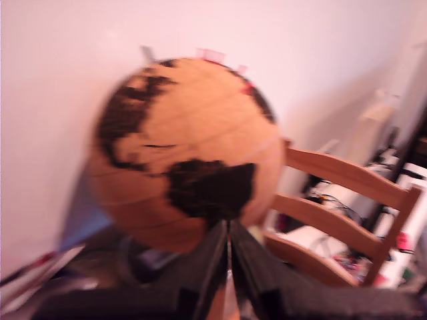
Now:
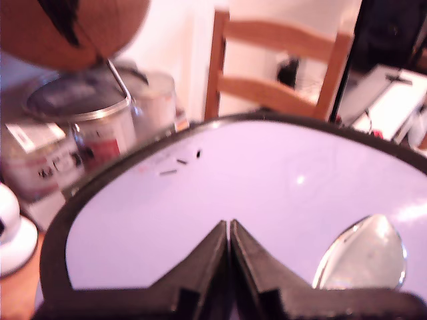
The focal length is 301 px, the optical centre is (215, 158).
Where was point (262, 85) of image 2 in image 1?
[321, 209]
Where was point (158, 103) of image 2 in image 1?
hidden
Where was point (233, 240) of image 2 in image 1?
on the gripper
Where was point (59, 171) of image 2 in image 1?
out of view
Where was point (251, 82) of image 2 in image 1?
[309, 204]
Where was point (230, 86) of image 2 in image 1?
[286, 204]
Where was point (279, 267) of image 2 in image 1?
on the gripper
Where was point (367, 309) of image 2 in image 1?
on the gripper
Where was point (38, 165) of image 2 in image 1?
out of view
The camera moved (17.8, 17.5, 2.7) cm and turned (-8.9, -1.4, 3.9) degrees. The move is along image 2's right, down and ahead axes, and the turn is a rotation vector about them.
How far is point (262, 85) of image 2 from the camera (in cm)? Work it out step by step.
Same point in image 1: (321, 209)
Lens distortion: small
Corrected for the turn = (321, 209) rotated by (8.9, 1.4, -3.9) degrees = (330, 155)
Disparity in y = 155 - 85 = 70 px
Pixels from centre = 155 - 158 = -3 px
Depth = (focal length · move down - pixels from centre · move ahead) / disparity = (301 · 17.5 - (-3) · 2.7) / 70 = (5267.5 - (-8.1)) / 70 = 5275.6 / 70 = 75.4 cm
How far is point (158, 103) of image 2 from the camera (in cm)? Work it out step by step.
Same point in image 1: hidden, so can't triangulate
Estimated depth ≈ 50.1 cm
